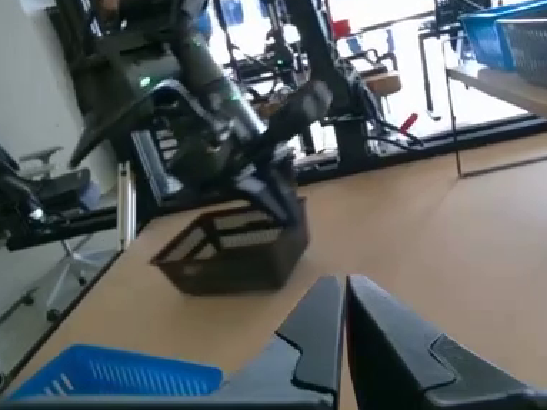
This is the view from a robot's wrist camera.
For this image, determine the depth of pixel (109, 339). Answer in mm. 484
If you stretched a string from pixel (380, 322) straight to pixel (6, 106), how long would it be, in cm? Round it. 385
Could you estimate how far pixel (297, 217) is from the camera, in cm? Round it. 47
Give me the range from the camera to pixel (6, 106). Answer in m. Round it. 3.38
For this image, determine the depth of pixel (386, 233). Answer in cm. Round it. 54
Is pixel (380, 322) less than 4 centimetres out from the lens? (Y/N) N.
